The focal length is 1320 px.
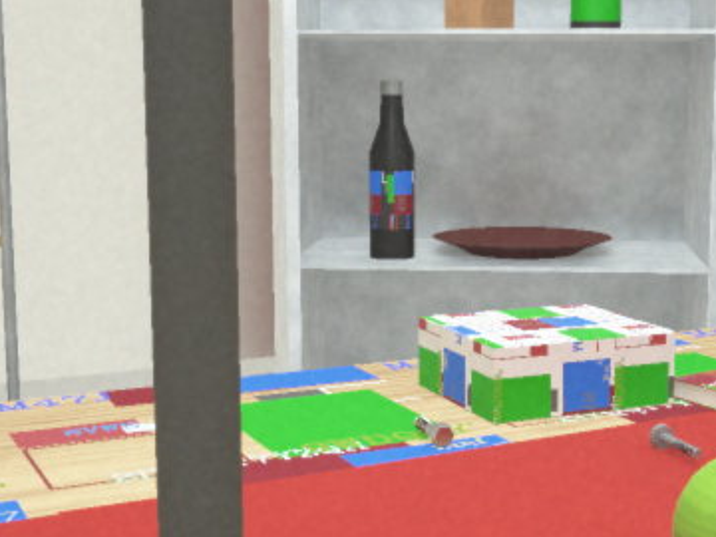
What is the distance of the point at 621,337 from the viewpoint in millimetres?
836

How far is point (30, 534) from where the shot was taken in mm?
628

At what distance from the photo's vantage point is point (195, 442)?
0.267 meters

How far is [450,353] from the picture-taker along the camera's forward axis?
0.866 m

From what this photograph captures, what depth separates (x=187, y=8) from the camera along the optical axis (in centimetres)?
25.5

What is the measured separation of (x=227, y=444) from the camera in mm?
270

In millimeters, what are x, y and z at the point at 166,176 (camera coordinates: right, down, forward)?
(-37, -18, 261)

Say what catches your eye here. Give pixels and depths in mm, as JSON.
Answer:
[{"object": "box", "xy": [545, 362], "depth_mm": 819}]

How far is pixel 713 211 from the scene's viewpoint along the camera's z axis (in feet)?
5.286

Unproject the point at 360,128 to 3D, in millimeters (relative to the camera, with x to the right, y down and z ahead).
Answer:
(5, -205, 1945)

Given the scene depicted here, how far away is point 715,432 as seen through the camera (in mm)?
784
